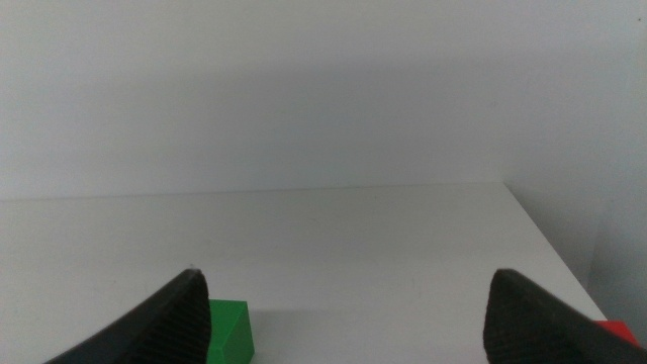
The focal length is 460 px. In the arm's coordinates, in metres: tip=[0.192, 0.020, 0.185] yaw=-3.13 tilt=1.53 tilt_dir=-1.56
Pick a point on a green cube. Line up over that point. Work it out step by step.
Green cube: pixel (227, 332)
Where the gripper would land: below the picture
Offset right in the picture ≈ -0.078 m
Offset up in the picture ≈ 0.161 m
Picture right, in the arm's axes = (cos(yaw), sin(yaw)) = (cos(-3.13), sin(-3.13)) = (-1.000, -0.012)
Picture up, in the arm's axes = (-sin(yaw), cos(yaw)) = (0.012, -1.000)
Move = offset right × picture right + offset up × picture up = -0.078 × (-1.000, -0.012) + 0.161 × (0.012, -1.000) = (0.080, -0.160) m
Target = tip + move = (0.192, 0.020) + (0.080, -0.160) = (0.272, -0.140) m
Distance to move = √(0.080² + (-0.160)²) = 0.179 m
Lined up already (within 0.02 m)? 0.179 ≥ 0.02, so no
